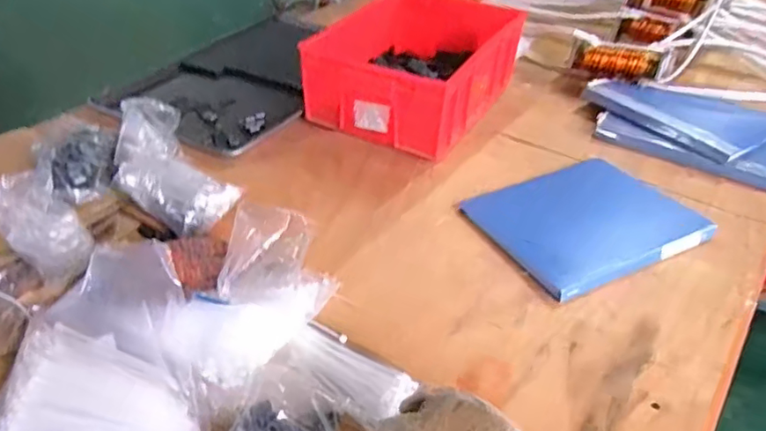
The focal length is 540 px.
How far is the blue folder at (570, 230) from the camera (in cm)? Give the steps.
Endpoints: (459, 207), (715, 230)
Actual span ≈ 39.7 cm
Apparent span = √((715 - 459)² + (230 - 207)²) = 257 px
Distance = focal length · actual span / apparent span = 540 · 39.7 / 257 = 83.4 cm
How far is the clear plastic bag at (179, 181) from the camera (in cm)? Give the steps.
Endpoints: (120, 104), (215, 225)
Actual span ≈ 24.3 cm
Apparent span = √((215 - 120)² + (225 - 104)²) = 154 px
Distance = focal length · actual span / apparent span = 540 · 24.3 / 154 = 85.2 cm
